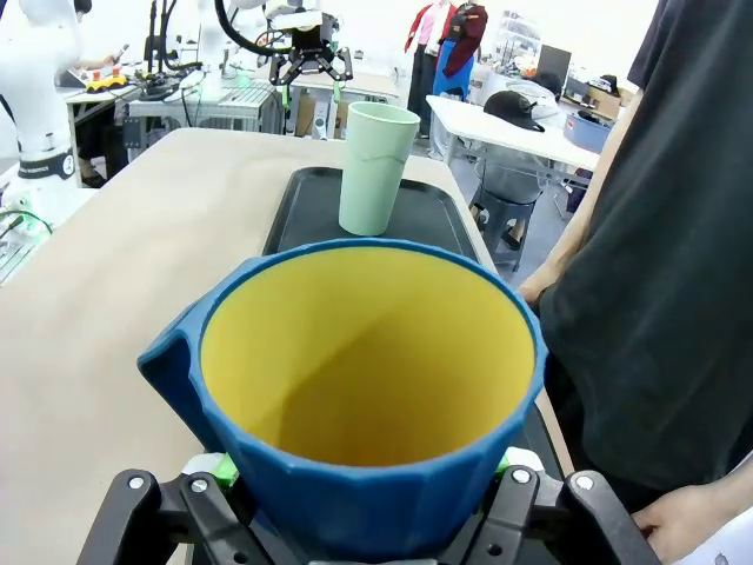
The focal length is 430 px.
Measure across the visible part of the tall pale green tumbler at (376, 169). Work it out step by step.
Physical size: about 7.3 cm
Edge pixels: (344, 167), (403, 172)
Apparent size = sqrt((403 - 344)^2 + (172 - 167)^2) = 59 px
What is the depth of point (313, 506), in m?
0.072
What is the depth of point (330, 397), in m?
0.140
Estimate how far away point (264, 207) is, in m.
0.580
